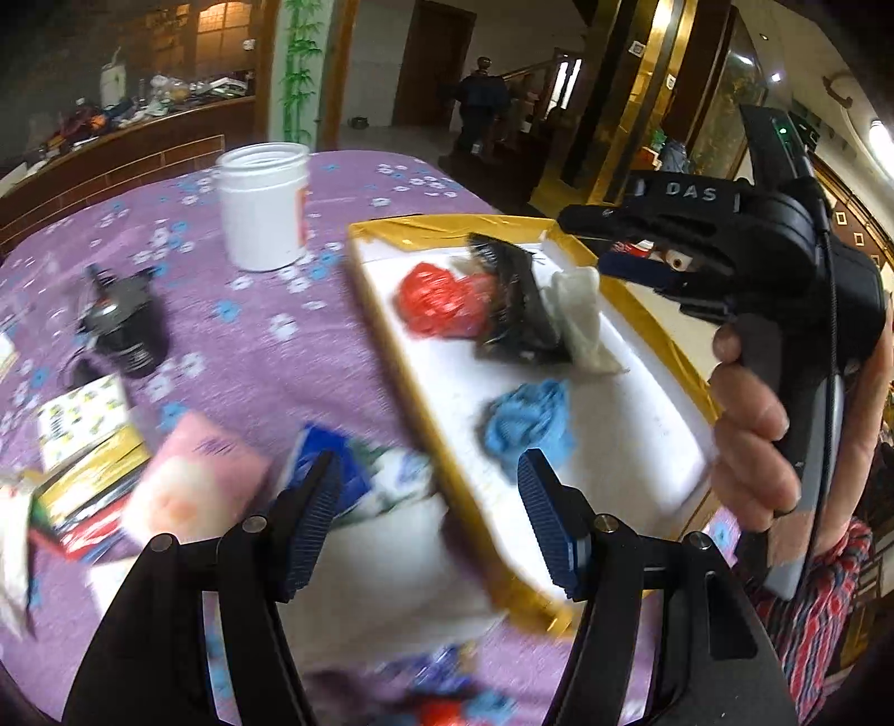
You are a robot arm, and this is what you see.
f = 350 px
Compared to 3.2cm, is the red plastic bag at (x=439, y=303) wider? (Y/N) Y
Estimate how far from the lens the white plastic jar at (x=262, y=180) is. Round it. 22cm
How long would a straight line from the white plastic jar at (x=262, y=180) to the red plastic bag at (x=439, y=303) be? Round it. 17cm
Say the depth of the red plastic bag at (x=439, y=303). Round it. 24cm
